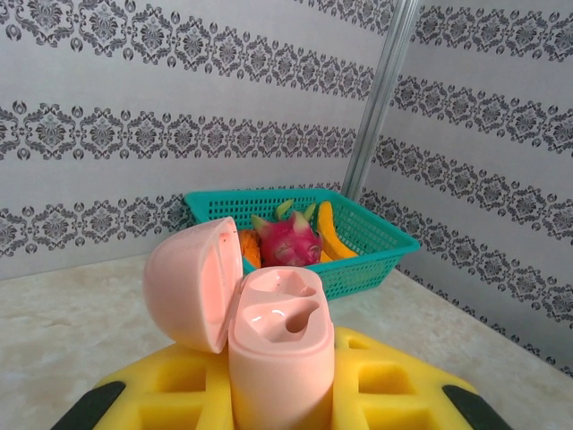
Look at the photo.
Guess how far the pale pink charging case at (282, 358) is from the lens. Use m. The pale pink charging case at (282, 358) sits about 0.058 m away.
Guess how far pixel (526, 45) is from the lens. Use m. Pixel (526, 45) sits about 0.593 m away.
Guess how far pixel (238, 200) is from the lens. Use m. Pixel (238, 200) sits about 0.656 m away.
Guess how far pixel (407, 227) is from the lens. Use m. Pixel (407, 227) sits about 0.800 m away.
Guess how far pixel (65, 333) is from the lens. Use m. Pixel (65, 333) sits about 0.413 m away.
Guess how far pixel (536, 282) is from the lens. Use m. Pixel (536, 282) sits about 0.623 m away.
